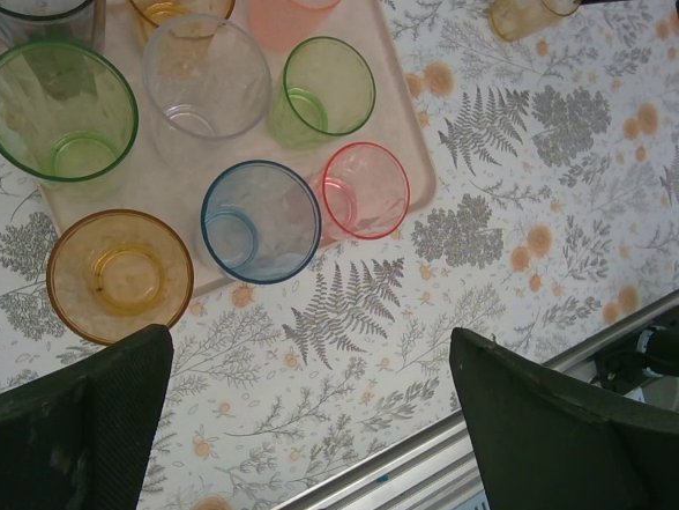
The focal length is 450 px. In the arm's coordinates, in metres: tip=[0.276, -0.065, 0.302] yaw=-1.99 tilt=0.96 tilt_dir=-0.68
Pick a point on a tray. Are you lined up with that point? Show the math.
Tray: pixel (159, 191)
Going straight down, the gripper lands at: (206, 313)
Error right in the image ≈ -0.044 m
Error up in the image ≈ 0.112 m
Image right, in the arm's axes = (cos(yaw), sin(yaw)) = (cos(-1.99), sin(-1.99)) = (-0.407, -0.913)
Image up, in the arm's axes = (-sin(yaw), cos(yaw)) = (0.913, -0.407)
Move = error right × image right + error up × image up = -0.044 × (-0.407, -0.913) + 0.112 × (0.913, -0.407) = (0.120, -0.005) m
Goal = tip + move = (0.276, -0.065) + (0.120, -0.005) = (0.396, -0.070) m
Distance to move = √(0.120² + (-0.005)²) = 0.120 m
Lined up (within 0.02 m)? 0.120 ≥ 0.02, so no
